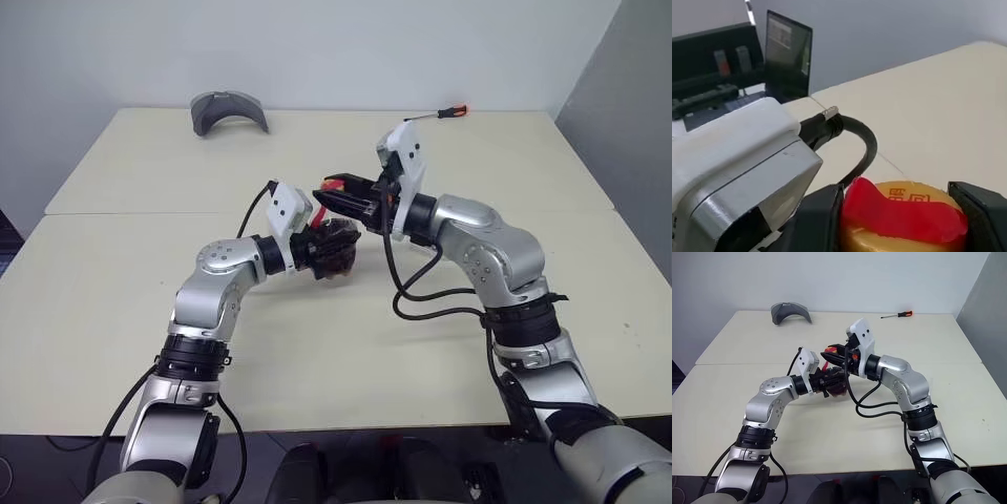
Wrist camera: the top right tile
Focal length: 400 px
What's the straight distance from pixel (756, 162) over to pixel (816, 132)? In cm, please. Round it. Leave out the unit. 4
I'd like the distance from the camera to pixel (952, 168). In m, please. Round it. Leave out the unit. 0.44
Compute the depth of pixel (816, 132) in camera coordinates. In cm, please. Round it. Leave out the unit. 14
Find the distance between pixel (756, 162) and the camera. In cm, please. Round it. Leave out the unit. 11
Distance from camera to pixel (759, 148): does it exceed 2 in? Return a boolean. True
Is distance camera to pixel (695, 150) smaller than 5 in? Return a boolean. True
